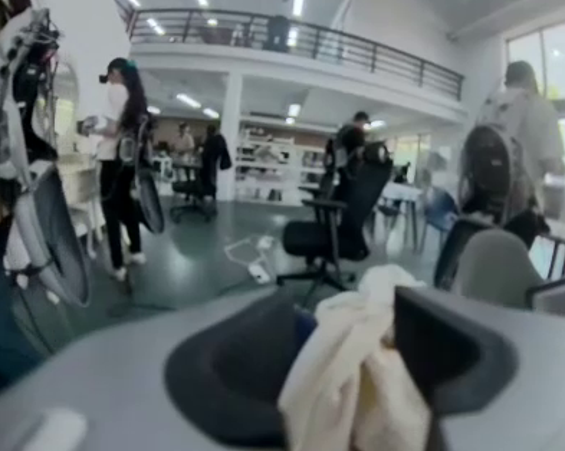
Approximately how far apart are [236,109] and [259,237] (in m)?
2.286

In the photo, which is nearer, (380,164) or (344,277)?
(380,164)

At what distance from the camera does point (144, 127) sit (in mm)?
1292

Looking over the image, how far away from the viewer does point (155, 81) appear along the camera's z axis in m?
3.997

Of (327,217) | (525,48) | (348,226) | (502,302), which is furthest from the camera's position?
(525,48)

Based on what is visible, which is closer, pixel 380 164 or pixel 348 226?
pixel 380 164

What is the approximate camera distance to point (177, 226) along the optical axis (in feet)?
8.509

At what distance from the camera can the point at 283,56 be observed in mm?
3058

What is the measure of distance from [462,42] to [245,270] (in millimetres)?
6764

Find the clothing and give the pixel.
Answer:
(350, 418)

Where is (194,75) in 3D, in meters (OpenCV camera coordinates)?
(-1.875, -2.777, 3.618)

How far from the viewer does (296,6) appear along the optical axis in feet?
13.167

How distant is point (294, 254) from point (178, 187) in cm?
200.7

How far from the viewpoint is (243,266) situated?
1.874m

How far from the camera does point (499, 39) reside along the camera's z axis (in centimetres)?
197.8

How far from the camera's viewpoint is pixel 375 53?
323.3cm

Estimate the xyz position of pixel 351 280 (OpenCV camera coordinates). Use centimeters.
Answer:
(53.0, 45.8, 167.7)

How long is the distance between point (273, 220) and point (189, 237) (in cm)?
119.9
